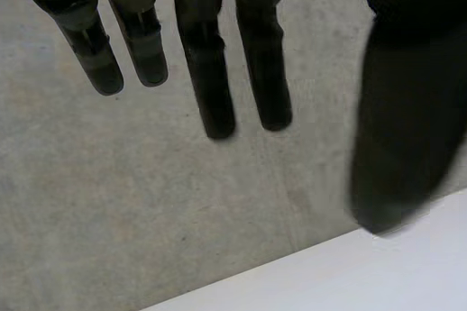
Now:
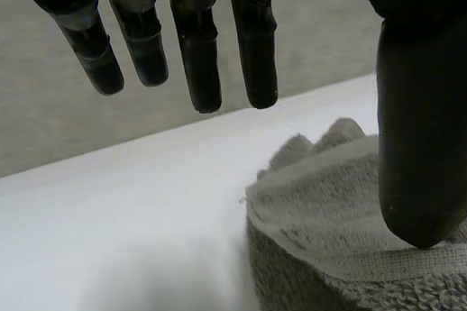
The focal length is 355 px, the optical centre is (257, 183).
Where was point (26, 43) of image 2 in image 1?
[123, 200]
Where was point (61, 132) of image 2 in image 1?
[149, 278]
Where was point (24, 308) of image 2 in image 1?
out of view
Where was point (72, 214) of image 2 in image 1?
out of view
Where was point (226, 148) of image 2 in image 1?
[317, 300]
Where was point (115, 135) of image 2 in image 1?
[199, 278]
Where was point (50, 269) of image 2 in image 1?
out of view
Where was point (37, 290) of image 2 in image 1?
out of view
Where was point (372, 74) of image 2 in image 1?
[464, 190]
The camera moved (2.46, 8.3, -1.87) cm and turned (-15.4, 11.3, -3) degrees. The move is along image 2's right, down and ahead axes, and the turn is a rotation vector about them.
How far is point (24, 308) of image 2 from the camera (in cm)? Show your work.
Same point in image 1: out of view, so can't triangulate
Depth ≈ 28.3 cm
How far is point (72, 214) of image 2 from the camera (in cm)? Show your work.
Same point in image 1: out of view, so can't triangulate
Depth ≈ 41.9 cm
